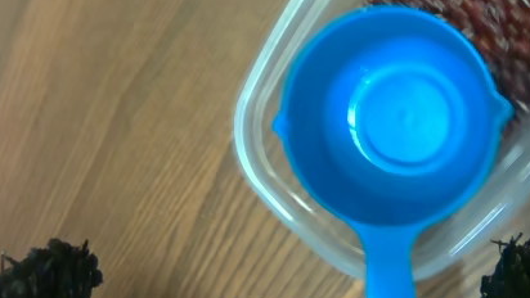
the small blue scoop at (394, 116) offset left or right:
5 cm right
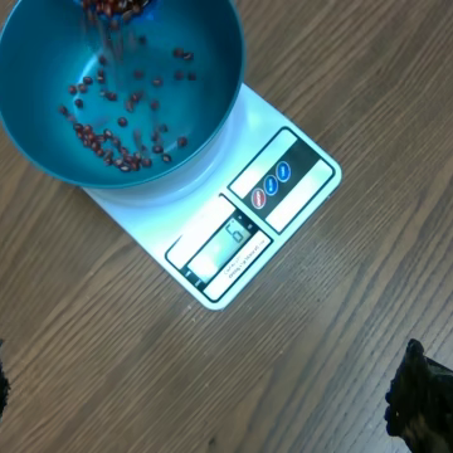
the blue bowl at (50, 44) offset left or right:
12 cm left
